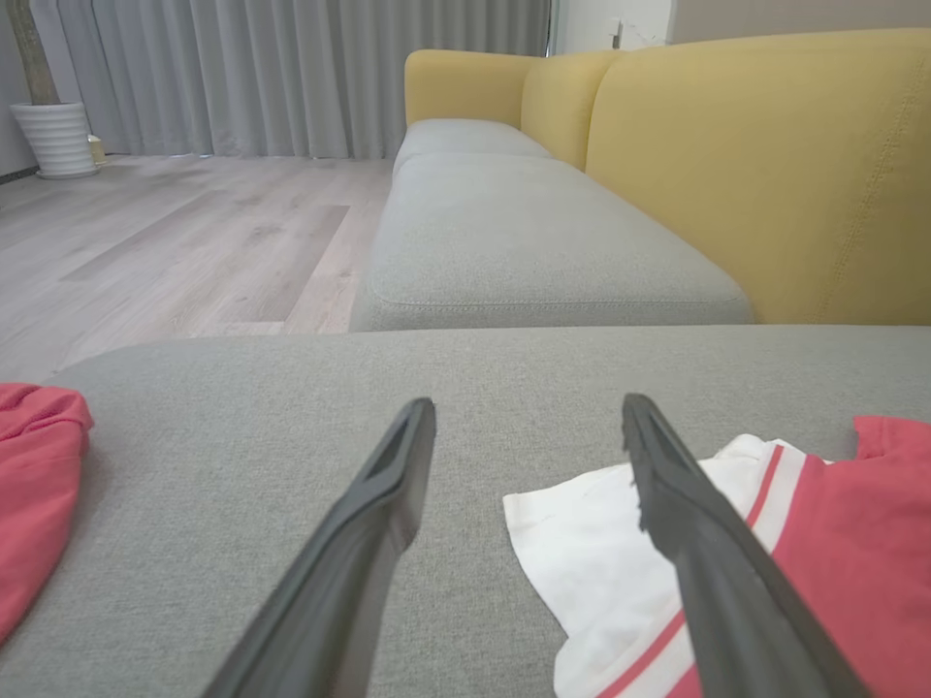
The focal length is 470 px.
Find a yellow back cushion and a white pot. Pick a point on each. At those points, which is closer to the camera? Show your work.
Yellow back cushion: at (842, 153), depth: about 57.6 cm
White pot: at (53, 122), depth: about 234.0 cm
Compare the depths: 57.6 < 234.0
Closer to the camera: yellow back cushion
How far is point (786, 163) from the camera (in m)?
0.67
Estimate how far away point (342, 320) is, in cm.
123.9
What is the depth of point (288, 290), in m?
1.38
